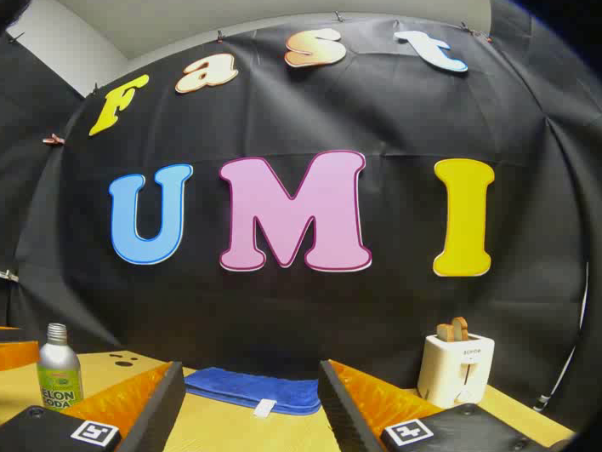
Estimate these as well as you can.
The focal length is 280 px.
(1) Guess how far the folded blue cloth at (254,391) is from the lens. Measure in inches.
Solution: About 21.2 inches.
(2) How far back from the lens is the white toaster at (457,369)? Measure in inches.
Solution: About 15.7 inches.
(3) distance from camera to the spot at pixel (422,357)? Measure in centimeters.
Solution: Roughly 58.1 centimeters.
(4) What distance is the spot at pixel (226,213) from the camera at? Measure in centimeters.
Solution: About 75.7 centimeters.
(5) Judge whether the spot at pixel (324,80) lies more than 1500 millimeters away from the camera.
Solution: No.
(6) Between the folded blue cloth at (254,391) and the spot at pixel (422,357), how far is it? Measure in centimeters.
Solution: It's about 43.4 centimeters.
